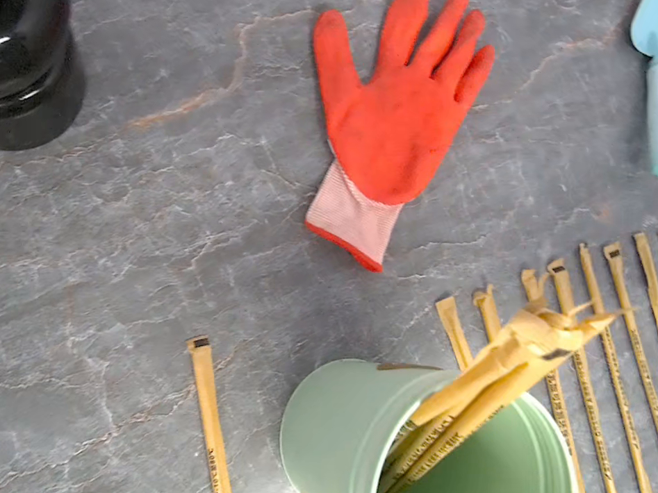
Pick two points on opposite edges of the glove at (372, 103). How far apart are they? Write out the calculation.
True span ~ 20.0 cm
Endpoints: (306, 224), (428, 2)
Span in pixels = sqrt((428 - 306)**2 + (224 - 2)**2) = 253 px
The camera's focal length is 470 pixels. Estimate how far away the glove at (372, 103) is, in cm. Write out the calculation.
Depth = focal length * true span / span in pixels = 470 * 20.0 / 253 = 37.2 cm
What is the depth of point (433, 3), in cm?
38.9
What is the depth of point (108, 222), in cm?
30.7
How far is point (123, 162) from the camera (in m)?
0.312
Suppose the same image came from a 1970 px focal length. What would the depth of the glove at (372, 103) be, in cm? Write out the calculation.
Depth = focal length * true span / span in pixels = 1970 * 20.0 / 253 = 155.7 cm
